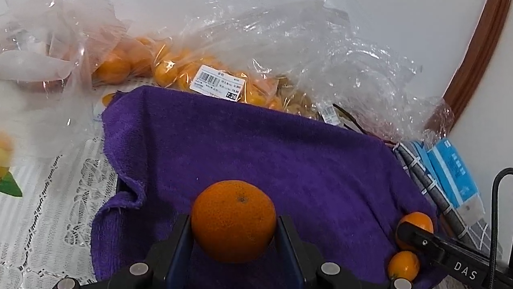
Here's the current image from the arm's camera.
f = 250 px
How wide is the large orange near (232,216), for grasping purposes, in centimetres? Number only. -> 3.9
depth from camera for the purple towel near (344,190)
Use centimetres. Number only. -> 25.0
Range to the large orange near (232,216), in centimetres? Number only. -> 10.6
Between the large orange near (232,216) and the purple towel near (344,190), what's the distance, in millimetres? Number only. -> 188
